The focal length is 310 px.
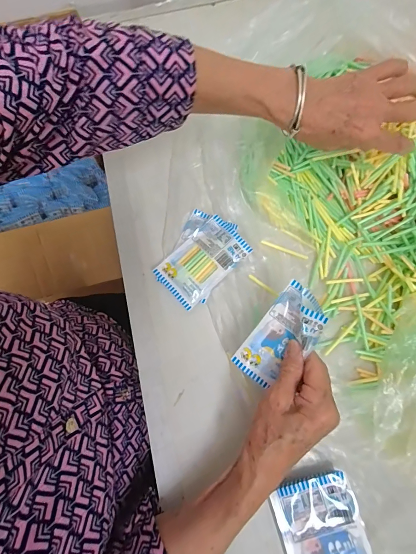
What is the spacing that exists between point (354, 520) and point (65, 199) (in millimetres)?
667

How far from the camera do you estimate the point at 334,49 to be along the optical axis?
1.283 ft

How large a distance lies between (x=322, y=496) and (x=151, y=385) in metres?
0.198

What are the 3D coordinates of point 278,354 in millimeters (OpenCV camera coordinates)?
(71, 77, 321)

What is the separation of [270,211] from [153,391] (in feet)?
0.813

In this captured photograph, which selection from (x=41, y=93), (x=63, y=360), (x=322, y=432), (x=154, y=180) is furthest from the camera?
(x=154, y=180)

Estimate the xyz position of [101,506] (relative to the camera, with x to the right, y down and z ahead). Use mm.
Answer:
(-93, 198, 277)

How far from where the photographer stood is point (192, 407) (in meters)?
0.348

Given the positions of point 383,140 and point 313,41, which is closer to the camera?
point 383,140

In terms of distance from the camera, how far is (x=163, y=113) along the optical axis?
0.908 feet

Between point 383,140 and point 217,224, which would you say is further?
point 217,224

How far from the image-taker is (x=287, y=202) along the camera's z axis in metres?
0.381

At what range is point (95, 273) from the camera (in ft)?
1.805

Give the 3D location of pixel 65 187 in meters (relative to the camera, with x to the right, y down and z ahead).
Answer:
(-0.305, -0.192, 0.653)

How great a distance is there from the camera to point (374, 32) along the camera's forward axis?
0.366m

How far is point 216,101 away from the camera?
278 millimetres

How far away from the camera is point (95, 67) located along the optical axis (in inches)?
9.28

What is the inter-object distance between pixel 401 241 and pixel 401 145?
0.110 meters

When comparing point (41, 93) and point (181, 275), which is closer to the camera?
point (41, 93)

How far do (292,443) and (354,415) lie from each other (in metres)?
0.101

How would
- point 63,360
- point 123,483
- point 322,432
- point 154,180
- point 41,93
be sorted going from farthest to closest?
point 154,180, point 123,483, point 63,360, point 322,432, point 41,93

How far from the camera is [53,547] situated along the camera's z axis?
0.738 ft

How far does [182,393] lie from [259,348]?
4.04 inches
